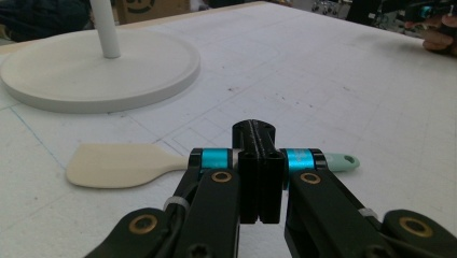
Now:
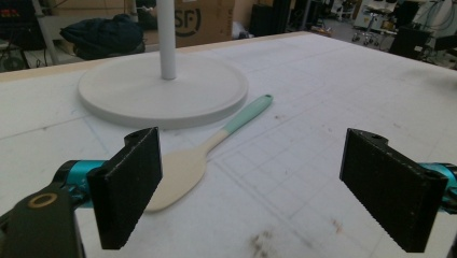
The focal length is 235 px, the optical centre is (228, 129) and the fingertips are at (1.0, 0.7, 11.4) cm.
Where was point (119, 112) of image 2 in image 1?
[52, 97]
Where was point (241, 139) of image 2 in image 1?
[193, 114]
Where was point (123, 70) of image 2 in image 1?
[58, 51]
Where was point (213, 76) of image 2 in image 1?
[163, 52]
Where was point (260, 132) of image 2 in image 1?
[212, 106]
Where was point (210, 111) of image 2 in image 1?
[158, 88]
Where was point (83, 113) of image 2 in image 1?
[10, 102]
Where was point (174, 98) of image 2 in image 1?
[118, 78]
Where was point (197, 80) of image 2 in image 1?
[144, 56]
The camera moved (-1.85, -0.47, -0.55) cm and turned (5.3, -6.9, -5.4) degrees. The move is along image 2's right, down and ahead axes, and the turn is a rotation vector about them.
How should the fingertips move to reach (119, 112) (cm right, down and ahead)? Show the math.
In image 1: (52, 97)
Lens distortion: small
Corrected for the turn = (52, 97) rotated by (-5.3, 6.9, 5.4) degrees = (97, 107)
Parallax in x = 97 - 119 = -22 px
Pixels from centre = 97 - 228 = -131 px
Depth = (focal length × move right - pixels from centre × move ahead) / parallax = (235 × (-1.85) - (-131) × (-0.55)) / (-22) = (-434.75 - 72.05) / (-22) = -506.8 / (-22) = 23.0 cm
Right of the camera = (x - centre x) × depth / focal length = (119 - 228) × 23.0 / 235 = -10.7 cm
Down from the camera = (y - centre y) × depth / focal length = (112 - 129) × 23.0 / 235 = -1.7 cm
Offset = (right, down, depth) - fingertips = (-10.7, -1.7, 23.0) - (1.0, 0.7, 11.4) = (-11.7, -2.4, 11.6) cm
Between the fingers? no
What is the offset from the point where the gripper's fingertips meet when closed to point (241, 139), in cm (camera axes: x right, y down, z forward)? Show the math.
In image 1: (193, 114)
Lens distortion: small
Corrected for the turn = (193, 114) rotated by (-5.3, 6.9, 5.4) degrees = (222, 134)
Parallax in x = 222 - 241 = -19 px
Pixels from centre = 222 - 228 = -6 px
Depth = (focal length × move right - pixels from centre × move ahead) / parallax = (235 × (-1.85) - (-6) × (-0.55)) / (-19) = (-434.75 - 3.3) / (-19) = -438.05 / (-19) = 23.1 cm
Right of the camera = (x - centre x) × depth / focal length = (241 - 228) × 23.1 / 235 = 1.3 cm
Down from the camera = (y - centre y) × depth / focal length = (139 - 129) × 23.1 / 235 = 1.0 cm
Offset = (right, down, depth) - fingertips = (1.3, 1.0, 23.1) - (1.0, 0.7, 11.4) = (0.3, 0.3, 11.7) cm
Between the fingers? no
